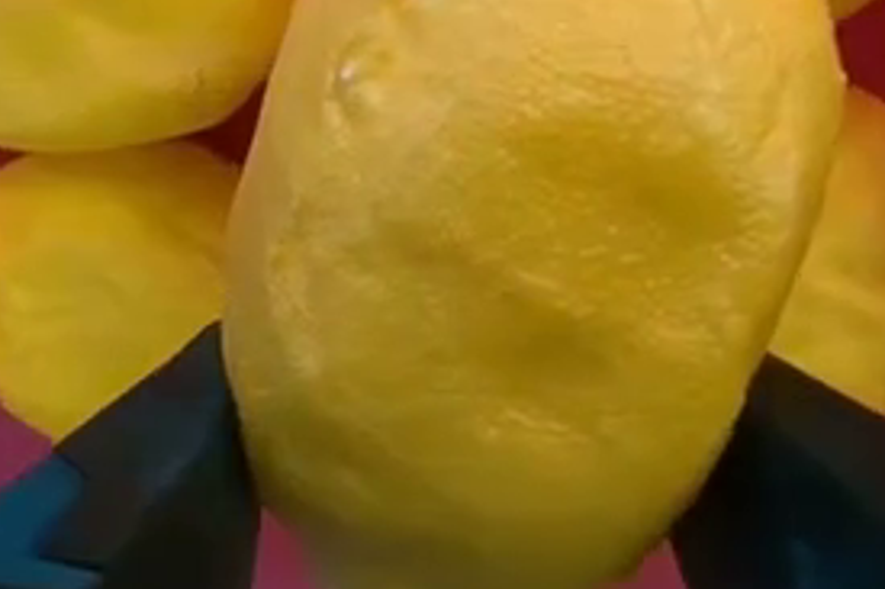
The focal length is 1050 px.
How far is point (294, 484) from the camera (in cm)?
8.0
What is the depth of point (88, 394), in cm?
14.2
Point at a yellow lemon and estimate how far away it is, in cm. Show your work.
Position in the image: (529, 204)
Endpoints: (270, 89), (783, 295)
Span in pixels = √((783 − 270)² + (295 − 89)²) = 553 px
Actual span ≈ 4.0 cm
Depth = focal length × actual span ÷ span in pixels = 1050 × 4.0 ÷ 553 = 7.6 cm
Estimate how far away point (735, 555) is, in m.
0.084
